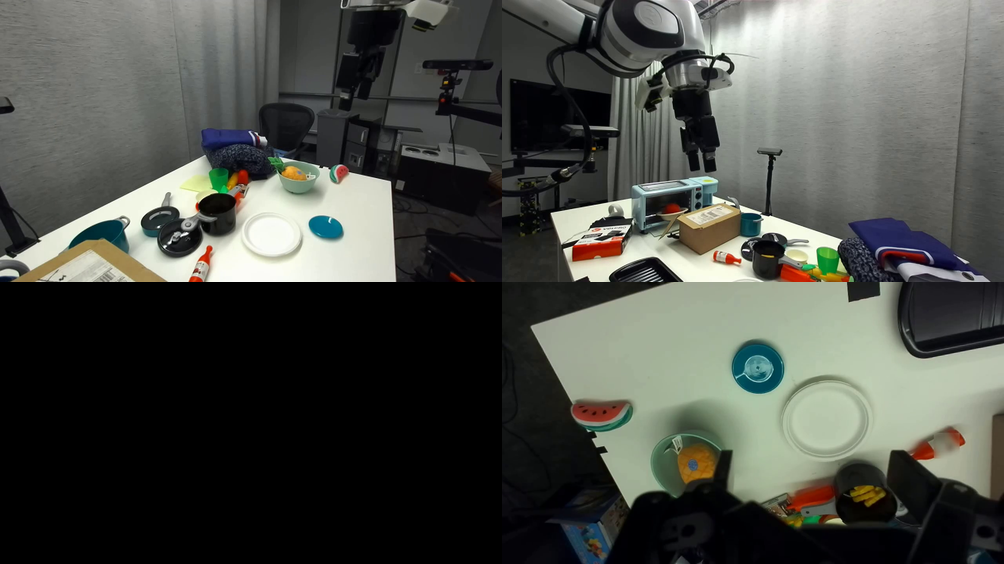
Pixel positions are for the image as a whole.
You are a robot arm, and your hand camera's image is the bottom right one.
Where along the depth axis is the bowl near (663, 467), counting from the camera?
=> 59.9 cm.
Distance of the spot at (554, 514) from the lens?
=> 107.9 cm.
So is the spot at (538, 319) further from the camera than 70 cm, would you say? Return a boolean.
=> True
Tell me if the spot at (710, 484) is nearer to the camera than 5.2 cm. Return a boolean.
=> False
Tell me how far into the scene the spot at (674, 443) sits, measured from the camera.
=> 57.8 cm.
